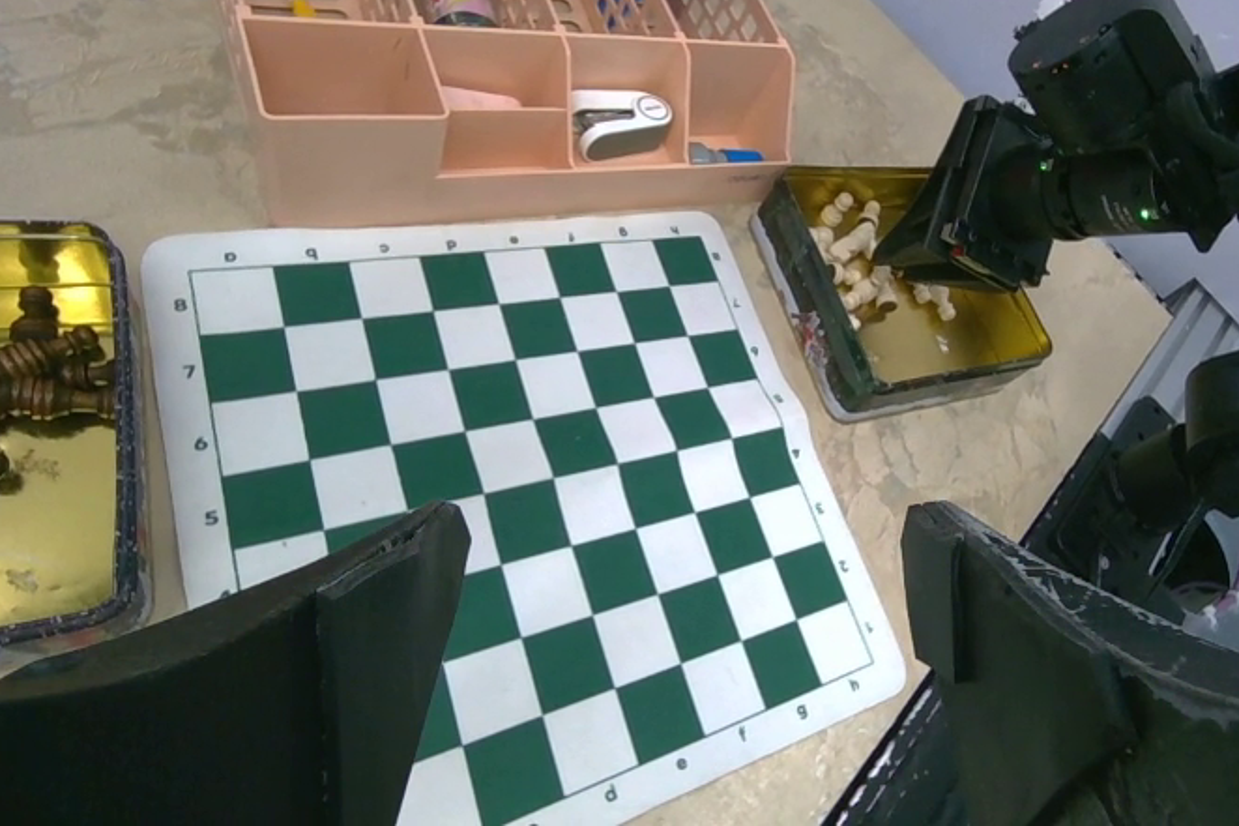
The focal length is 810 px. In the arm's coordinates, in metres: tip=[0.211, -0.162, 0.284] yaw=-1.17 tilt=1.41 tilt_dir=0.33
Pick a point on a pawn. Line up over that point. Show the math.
Pawn: pixel (38, 311)
Spot straight below the gripper: (487, 737)
Error right in the image ≈ -0.222 m
Error up in the image ≈ 0.157 m
Image right, in the arm's axes = (cos(yaw), sin(yaw)) = (cos(-1.17), sin(-1.17)) = (0.390, -0.921)
Image up, in the arm's axes = (-sin(yaw), cos(yaw)) = (0.921, 0.390)
Move = error right × image right + error up × image up = -0.222 × (0.390, -0.921) + 0.157 × (0.921, 0.390) = (0.058, 0.266) m
Target = tip + move = (0.211, -0.162) + (0.058, 0.266) = (0.269, 0.104) m
Length of the move = √(0.058² + 0.266²) = 0.272 m
Lined up already (within 0.02 m)? 0.272 ≥ 0.02, so no
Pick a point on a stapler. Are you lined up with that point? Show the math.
Stapler: pixel (622, 115)
Spot straight below the gripper: (487, 737)
Error right in the image ≈ 0.019 m
Error up in the image ≈ 0.357 m
Image right, in the arm's axes = (cos(yaw), sin(yaw)) = (cos(-1.17), sin(-1.17)) = (0.390, -0.921)
Image up, in the arm's axes = (-sin(yaw), cos(yaw)) = (0.921, 0.390)
Move = error right × image right + error up × image up = 0.019 × (0.390, -0.921) + 0.357 × (0.921, 0.390) = (0.336, 0.122) m
Target = tip + move = (0.211, -0.162) + (0.336, 0.122) = (0.547, -0.040) m
Length of the move = √(0.336² + 0.122²) = 0.357 m
Lined up (within 0.02 m)? 0.357 ≥ 0.02, so no
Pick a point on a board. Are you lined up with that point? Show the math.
Board: pixel (517, 371)
Spot straight below the gripper: (487, 737)
Error right in the image ≈ -0.014 m, after correcting for the viewing angle (in raw pixels, the point is right of the landing spot)
Error up in the image ≈ 0.187 m
Image right, in the arm's axes = (cos(yaw), sin(yaw)) = (cos(-1.17), sin(-1.17)) = (0.390, -0.921)
Image up, in the arm's axes = (-sin(yaw), cos(yaw)) = (0.921, 0.390)
Move = error right × image right + error up × image up = -0.014 × (0.390, -0.921) + 0.187 × (0.921, 0.390) = (0.167, 0.086) m
Target = tip + move = (0.211, -0.162) + (0.167, 0.086) = (0.378, -0.076) m
Length of the move = √(0.167² + 0.086²) = 0.188 m
Lined up (within 0.02 m)? 0.188 ≥ 0.02, so no
